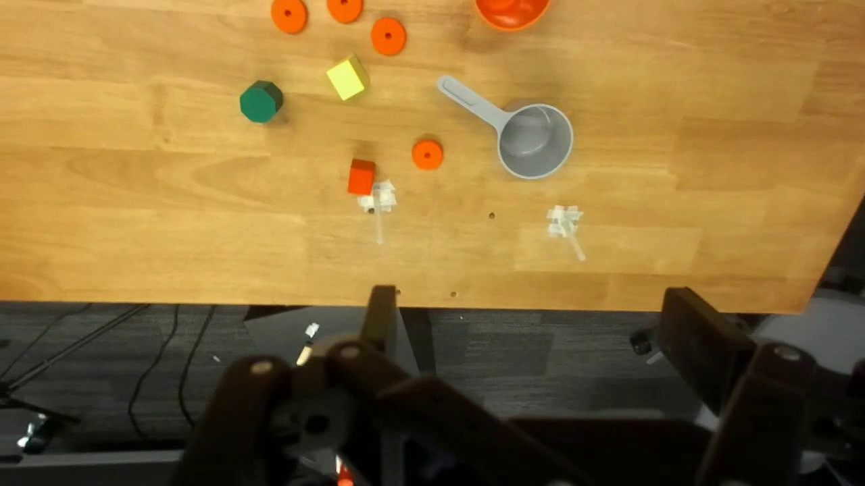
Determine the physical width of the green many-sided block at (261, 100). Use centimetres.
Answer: about 4.8 cm
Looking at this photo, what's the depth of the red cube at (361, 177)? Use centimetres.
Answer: about 58.2 cm
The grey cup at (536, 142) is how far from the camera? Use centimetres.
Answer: about 60.8 cm
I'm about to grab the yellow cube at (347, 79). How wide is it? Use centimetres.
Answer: about 3.8 cm
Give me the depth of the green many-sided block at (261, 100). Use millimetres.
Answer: about 531 mm
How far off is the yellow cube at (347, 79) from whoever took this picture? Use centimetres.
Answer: about 53.5 cm
